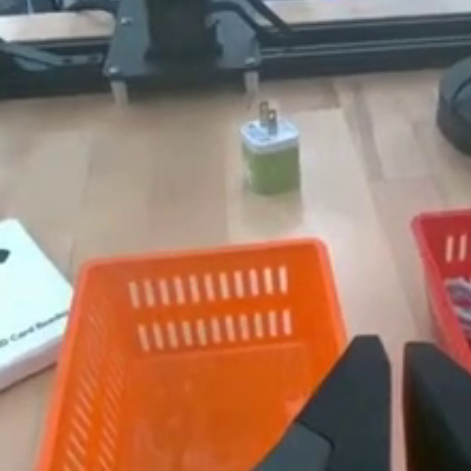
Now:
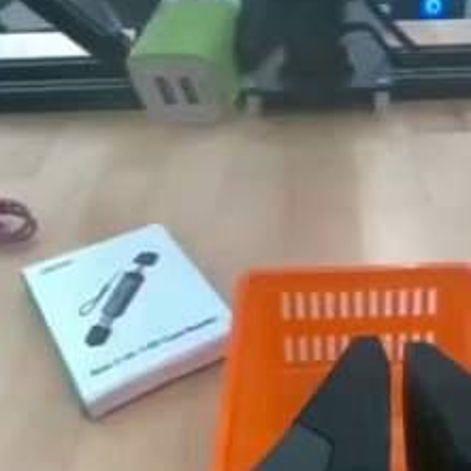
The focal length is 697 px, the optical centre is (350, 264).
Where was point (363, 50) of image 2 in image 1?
[231, 30]
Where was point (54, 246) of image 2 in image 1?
out of view
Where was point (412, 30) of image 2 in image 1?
[285, 9]
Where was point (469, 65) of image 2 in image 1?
[340, 41]
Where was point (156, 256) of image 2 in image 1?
[7, 253]
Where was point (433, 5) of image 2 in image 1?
out of view
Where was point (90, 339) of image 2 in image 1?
out of view
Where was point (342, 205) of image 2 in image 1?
[208, 189]
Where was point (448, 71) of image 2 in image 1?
[319, 48]
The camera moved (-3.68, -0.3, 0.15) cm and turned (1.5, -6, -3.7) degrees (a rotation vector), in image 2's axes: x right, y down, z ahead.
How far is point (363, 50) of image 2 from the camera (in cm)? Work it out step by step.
Same point in image 1: (231, 30)
Lens distortion: small
Without the rotation = (231, 30) rotated by (-1.5, 6, 3.7) degrees = (320, 48)
Shift in x = 320 - 363 = -43 px
Pixels from centre = 320 - 350 = -30 px
Depth = (focal length · move right - pixels from centre · move ahead) / shift = (697 · (-3.68) - (-30) · 0.15) / (-43) = (-2564.96 - (-4.5)) / (-43) = -2560.46 / (-43) = 59.5 cm
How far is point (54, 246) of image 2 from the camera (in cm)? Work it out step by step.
Same point in image 1: out of view, so can't triangulate
Estimated depth ≈ 44.0 cm
